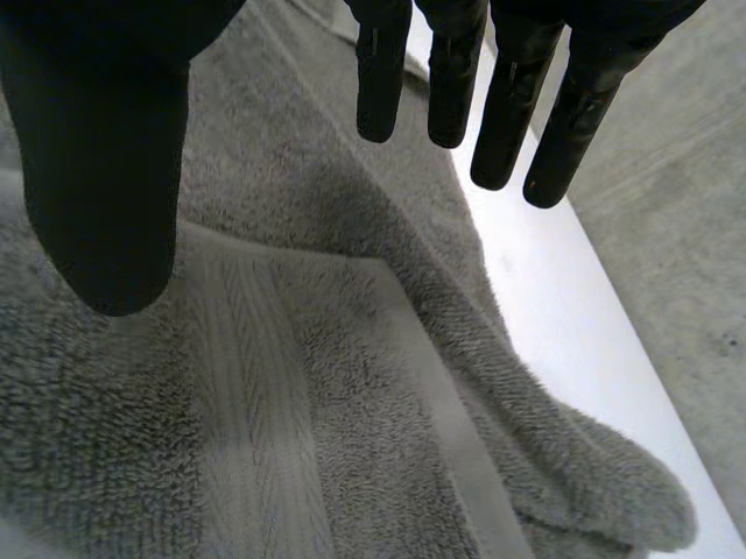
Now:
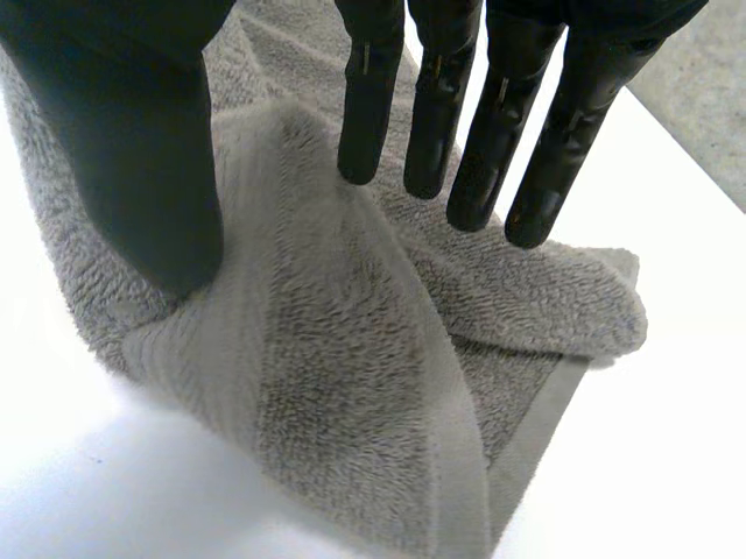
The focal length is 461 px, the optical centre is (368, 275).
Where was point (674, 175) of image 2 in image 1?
[631, 383]
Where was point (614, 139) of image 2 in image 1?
[577, 323]
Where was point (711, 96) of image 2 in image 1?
[686, 305]
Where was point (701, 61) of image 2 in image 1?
[682, 265]
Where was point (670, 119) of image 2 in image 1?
[639, 313]
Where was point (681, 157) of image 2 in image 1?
[641, 361]
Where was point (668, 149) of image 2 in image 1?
[630, 348]
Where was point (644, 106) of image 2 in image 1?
[614, 289]
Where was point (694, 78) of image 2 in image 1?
[672, 280]
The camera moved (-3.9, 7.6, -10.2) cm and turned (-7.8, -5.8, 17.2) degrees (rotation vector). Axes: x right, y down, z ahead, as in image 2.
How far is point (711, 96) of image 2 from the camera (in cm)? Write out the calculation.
Same point in image 1: (686, 305)
Lens distortion: small
Corrected for the turn = (686, 305) rotated by (7.8, 5.8, -17.2) degrees = (750, 131)
Disparity in x = 750 − 711 = 39 px
Pixels from centre = 750 − 368 = 382 px
Depth = (focal length × move right − pixels from centre × move ahead) / disparity = (461 × (-3.9) − 382 × (-10.2)) / 39 = (-1797.9 − (-3896.4)) / 39 = 2098.5 / 39 = 53.8 cm
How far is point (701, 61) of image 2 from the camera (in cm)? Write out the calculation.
Same point in image 1: (682, 265)
Lens distortion: small
Corrected for the turn = (682, 265) rotated by (7.8, 5.8, -17.2) degrees = (736, 89)
Disparity in x = 736 − 701 = 35 px
Pixels from centre = 736 − 368 = 368 px
Depth = (focal length × move right − pixels from centre × move ahead) / disparity = (461 × (-3.9) − 368 × (-10.2)) / 35 = (-1797.9 − (-3753.6)) / 35 = 1955.7 / 35 = 55.9 cm
